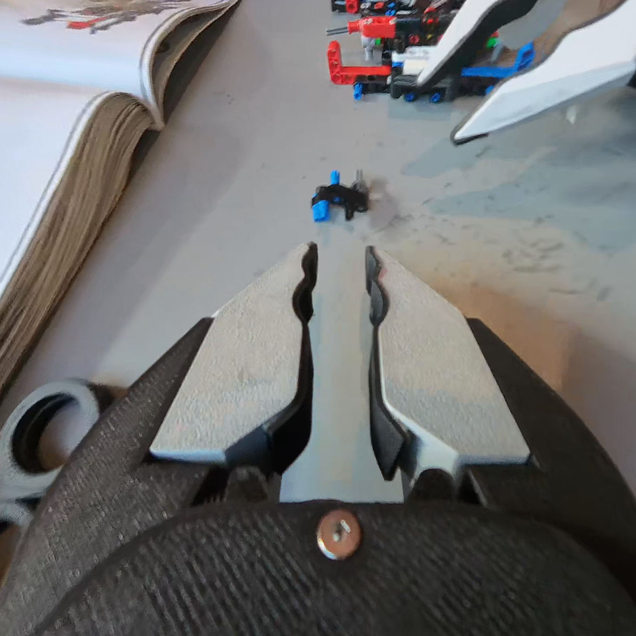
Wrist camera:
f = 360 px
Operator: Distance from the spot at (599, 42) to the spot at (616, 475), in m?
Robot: 0.144
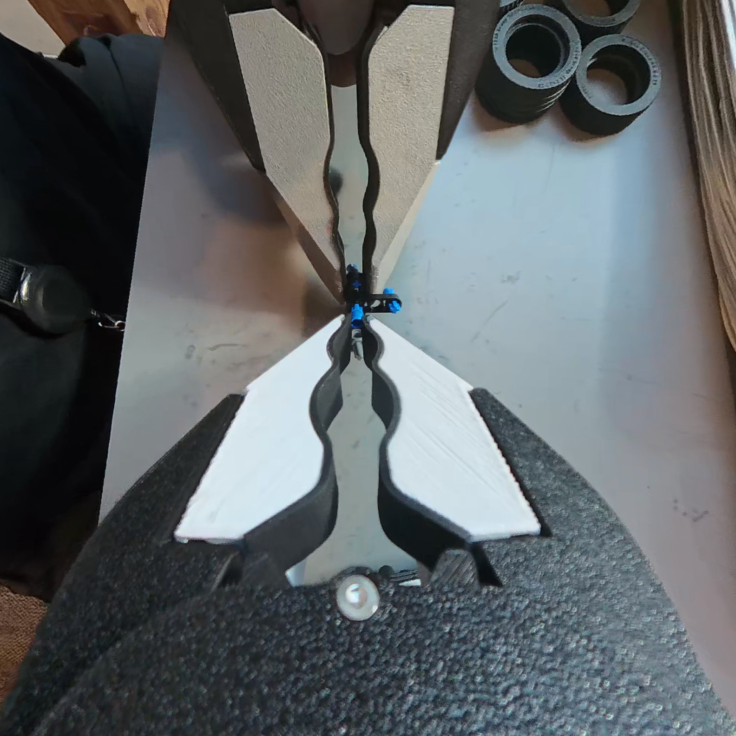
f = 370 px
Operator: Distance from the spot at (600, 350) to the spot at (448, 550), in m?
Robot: 0.165
